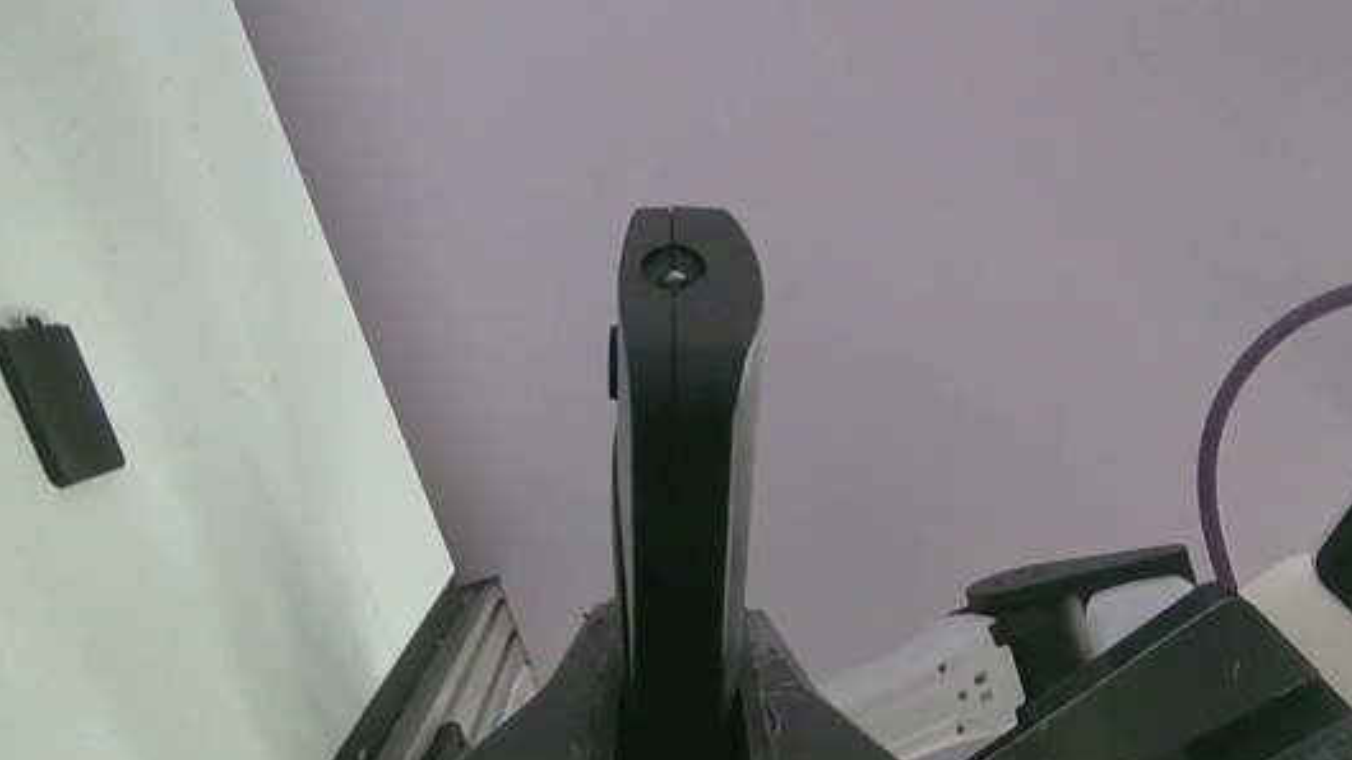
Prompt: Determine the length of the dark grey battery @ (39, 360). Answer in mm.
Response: 58 mm.

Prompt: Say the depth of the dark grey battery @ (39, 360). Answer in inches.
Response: 13.7 in.

